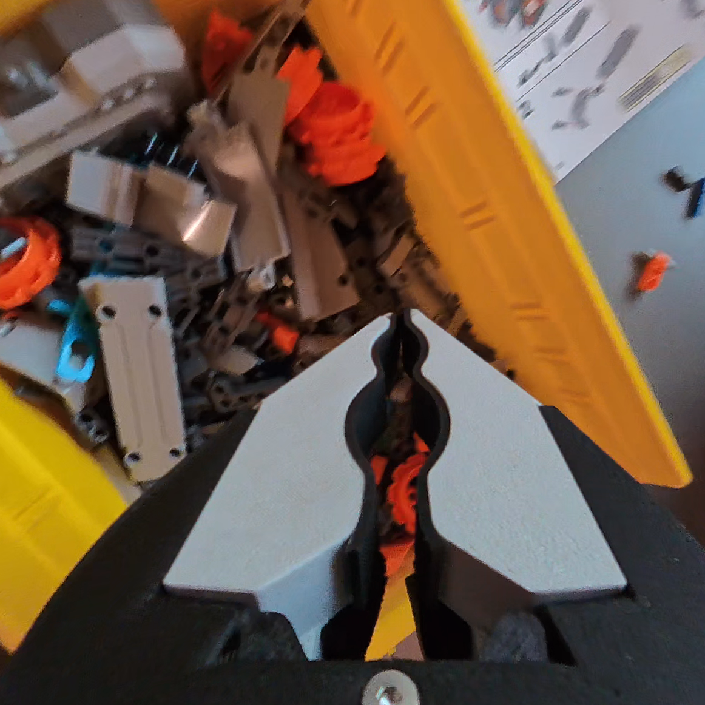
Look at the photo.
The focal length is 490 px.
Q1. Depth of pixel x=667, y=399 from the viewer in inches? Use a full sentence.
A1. Seen from the camera, pixel x=667, y=399 lies at a depth of 11.6 inches.

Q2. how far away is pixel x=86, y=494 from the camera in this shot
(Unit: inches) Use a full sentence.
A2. Looking through the camera, pixel x=86, y=494 is about 8.2 inches away.

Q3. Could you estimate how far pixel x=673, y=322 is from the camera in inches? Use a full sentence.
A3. The range from the camera to pixel x=673, y=322 is 11.4 inches.

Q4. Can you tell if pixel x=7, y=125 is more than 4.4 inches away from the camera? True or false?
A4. True.

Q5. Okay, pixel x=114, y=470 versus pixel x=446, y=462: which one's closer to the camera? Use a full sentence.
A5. Looking at pixel x=114, y=470 and pixel x=446, y=462, the camera sits closer to pixel x=446, y=462.

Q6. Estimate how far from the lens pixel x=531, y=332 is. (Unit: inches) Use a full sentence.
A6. Pixel x=531, y=332 sits 8.5 inches from the camera.

